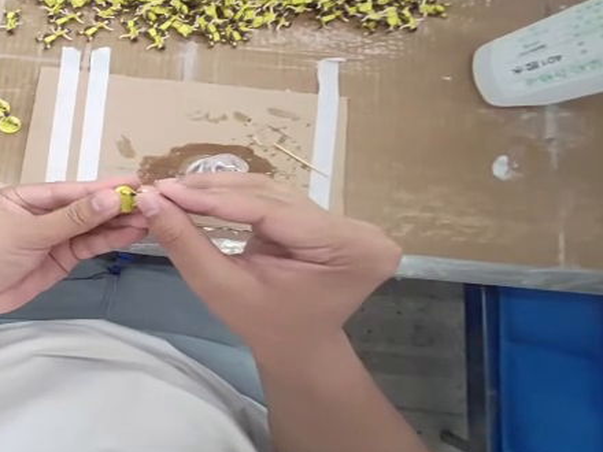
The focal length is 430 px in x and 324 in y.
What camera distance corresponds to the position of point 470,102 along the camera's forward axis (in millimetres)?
473

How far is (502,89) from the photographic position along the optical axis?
0.462 meters

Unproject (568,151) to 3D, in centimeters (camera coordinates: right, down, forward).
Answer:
(18.1, -8.3, 51.5)

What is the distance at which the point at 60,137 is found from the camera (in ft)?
0.950

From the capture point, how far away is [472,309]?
0.817 metres

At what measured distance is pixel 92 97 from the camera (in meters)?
0.305

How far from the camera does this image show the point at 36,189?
0.701 feet

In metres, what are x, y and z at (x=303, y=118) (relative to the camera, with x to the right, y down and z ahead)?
(0.007, -0.110, 0.394)

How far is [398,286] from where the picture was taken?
1.444 meters

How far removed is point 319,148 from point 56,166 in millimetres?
204

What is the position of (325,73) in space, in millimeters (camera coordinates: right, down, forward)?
(23, -161, 410)

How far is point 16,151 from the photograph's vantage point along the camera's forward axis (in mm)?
273

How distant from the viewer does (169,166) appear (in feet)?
1.106

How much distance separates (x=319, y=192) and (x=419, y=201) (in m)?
0.077

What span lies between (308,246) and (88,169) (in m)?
0.176
